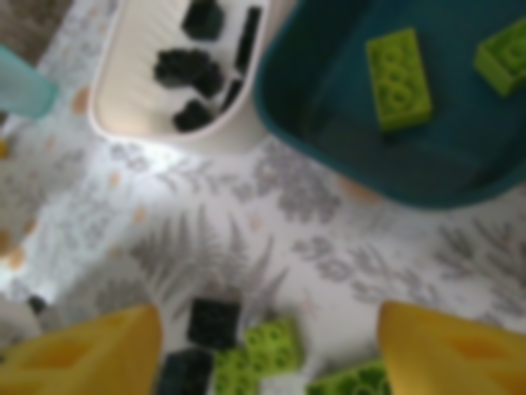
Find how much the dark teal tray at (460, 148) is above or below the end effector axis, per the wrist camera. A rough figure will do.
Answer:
13 millimeters up.
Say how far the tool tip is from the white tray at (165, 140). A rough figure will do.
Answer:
About 173 millimeters.
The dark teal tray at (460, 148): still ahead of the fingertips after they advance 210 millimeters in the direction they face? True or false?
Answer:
False.
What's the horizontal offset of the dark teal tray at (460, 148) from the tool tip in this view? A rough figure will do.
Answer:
127 millimeters to the right.
